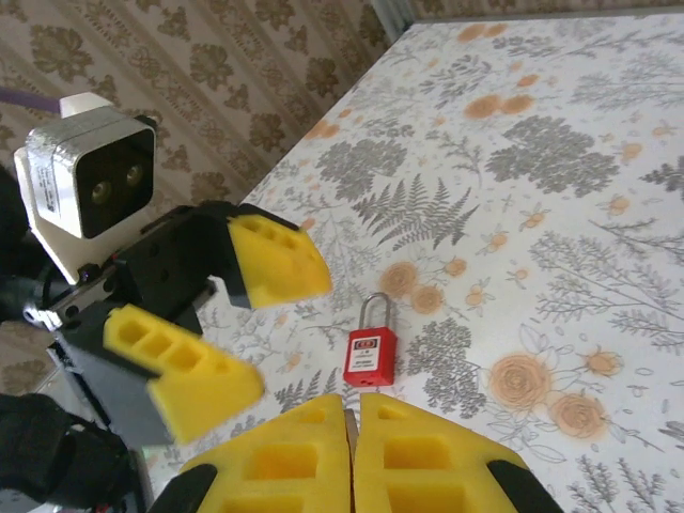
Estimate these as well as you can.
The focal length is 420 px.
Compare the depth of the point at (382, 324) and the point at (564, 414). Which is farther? point at (382, 324)
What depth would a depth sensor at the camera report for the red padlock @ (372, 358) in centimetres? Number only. 34.4
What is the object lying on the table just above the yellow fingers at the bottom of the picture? It is a red padlock with a metal shackle and a white label.
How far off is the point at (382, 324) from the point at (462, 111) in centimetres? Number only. 28.4
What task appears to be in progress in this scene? Robotic grippers appear to be positioned to manipulate an object lying on the table.
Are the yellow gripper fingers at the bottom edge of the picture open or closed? The yellow gripper fingers at the bottom edge are closed together.
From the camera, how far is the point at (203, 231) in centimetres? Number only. 23.2
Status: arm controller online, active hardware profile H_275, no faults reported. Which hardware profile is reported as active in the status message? The active hardware profile is H_275.
